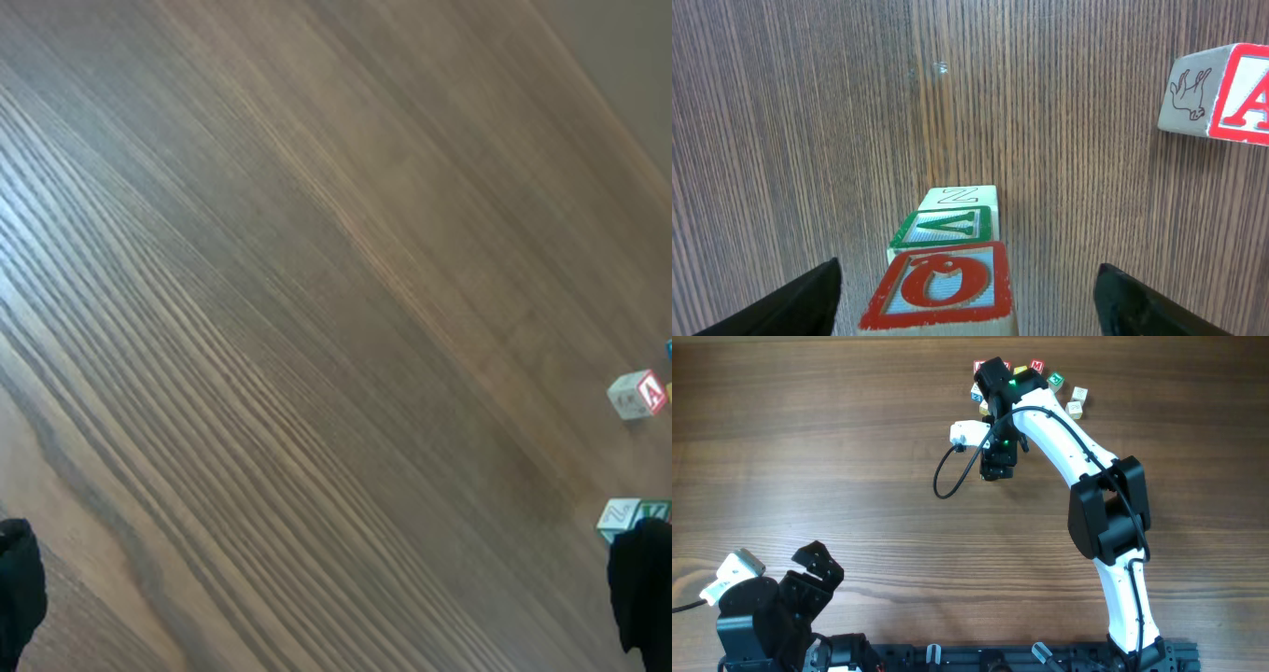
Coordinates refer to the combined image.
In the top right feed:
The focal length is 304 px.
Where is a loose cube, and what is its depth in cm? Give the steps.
Location: (1217, 94)
Opposite edges: (1213, 137), (1221, 47)
Size in the image = √((1221 - 1213)² + (137 - 47)²) = 90 px
True size ≈ 3.0 cm
Distance = focal length × true size / size in the image = 304 × 3.0 / 90 = 10.1 cm
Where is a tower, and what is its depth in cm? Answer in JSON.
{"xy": [943, 229], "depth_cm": 9.4}
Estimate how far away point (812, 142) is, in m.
0.141
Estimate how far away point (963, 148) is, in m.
0.137
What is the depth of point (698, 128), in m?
0.143
